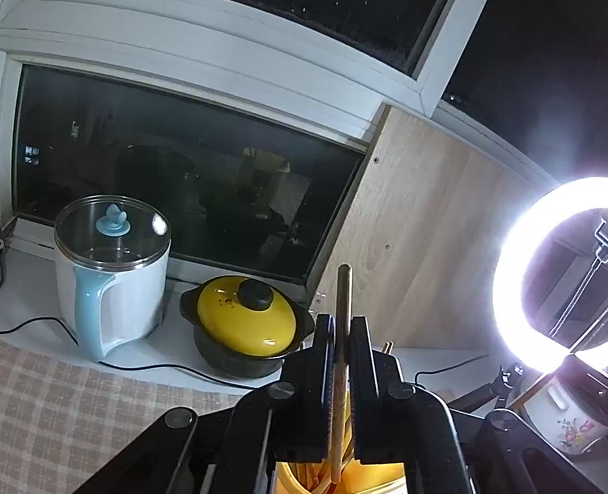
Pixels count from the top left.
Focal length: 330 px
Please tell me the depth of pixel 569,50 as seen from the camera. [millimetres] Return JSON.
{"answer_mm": 456}
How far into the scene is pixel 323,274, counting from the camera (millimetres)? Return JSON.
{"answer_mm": 525}
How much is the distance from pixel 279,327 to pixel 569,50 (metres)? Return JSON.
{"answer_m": 0.819}
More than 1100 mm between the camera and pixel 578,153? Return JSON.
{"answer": false}
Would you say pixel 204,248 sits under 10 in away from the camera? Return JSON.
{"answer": false}
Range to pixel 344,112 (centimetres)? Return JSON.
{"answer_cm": 44.2}
